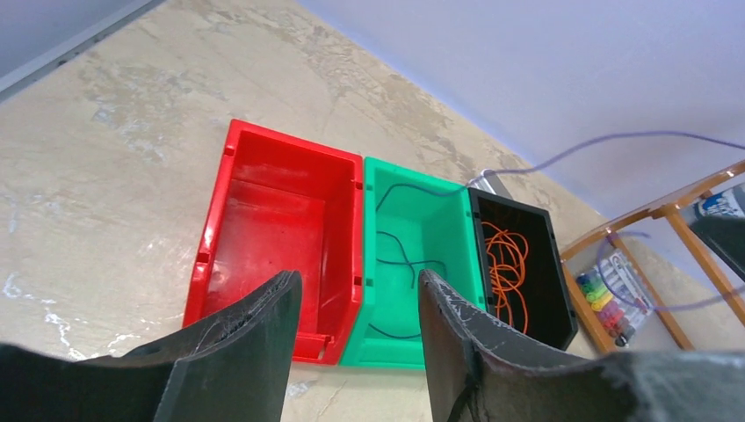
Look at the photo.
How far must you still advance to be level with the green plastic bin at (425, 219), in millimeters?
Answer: 213 mm
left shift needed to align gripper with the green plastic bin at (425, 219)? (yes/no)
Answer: no
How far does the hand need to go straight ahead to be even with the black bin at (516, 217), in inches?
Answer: 8.5 in
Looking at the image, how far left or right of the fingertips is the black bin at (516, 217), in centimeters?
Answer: right 17.1 cm
